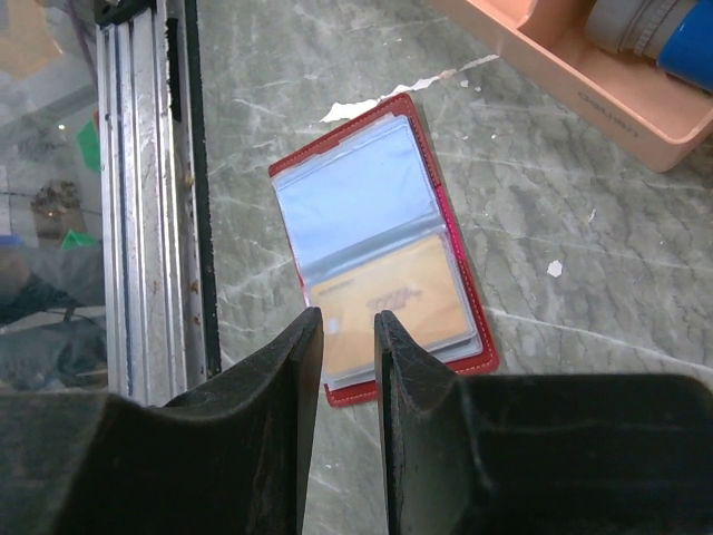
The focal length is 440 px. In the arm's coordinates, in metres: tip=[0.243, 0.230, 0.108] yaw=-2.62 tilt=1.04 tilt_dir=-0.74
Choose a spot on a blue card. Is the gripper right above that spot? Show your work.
Blue card: at (351, 200)
Going straight down, the gripper lands at: (435, 310)
Offset right in the picture ≈ -0.051 m
Offset up in the picture ≈ 0.063 m
Picture right, in the arm's axes = (cos(yaw), sin(yaw)) = (cos(-2.62), sin(-2.62)) = (-0.867, -0.498)
Picture up, in the arm's axes = (-sin(yaw), cos(yaw)) = (0.498, -0.867)
Move = offset right * picture right + offset up * picture up = -0.051 * (-0.867, -0.498) + 0.063 * (0.498, -0.867) = (0.076, -0.029) m
Goal = tip + move = (0.243, 0.230) + (0.076, -0.029) = (0.319, 0.201) m
Distance to move = sqrt(0.076^2 + (-0.029)^2) = 0.081 m
Lined up (within 0.02 m)? 0.081 >= 0.02, so no
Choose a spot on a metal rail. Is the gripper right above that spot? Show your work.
Metal rail: at (145, 168)
Going straight down, the gripper lands at: (435, 310)
Offset right in the picture ≈ -0.246 m
Offset up in the picture ≈ 0.111 m
Picture right, in the arm's axes = (cos(yaw), sin(yaw)) = (cos(-2.62), sin(-2.62)) = (-0.867, -0.498)
Picture up, in the arm's axes = (-sin(yaw), cos(yaw)) = (0.498, -0.867)
Move = offset right * picture right + offset up * picture up = -0.246 * (-0.867, -0.498) + 0.111 * (0.498, -0.867) = (0.269, 0.026) m
Goal = tip + move = (0.243, 0.230) + (0.269, 0.026) = (0.512, 0.256) m
Distance to move = sqrt(0.269^2 + 0.026^2) = 0.270 m
Lined up (within 0.02 m)? 0.270 >= 0.02, so no
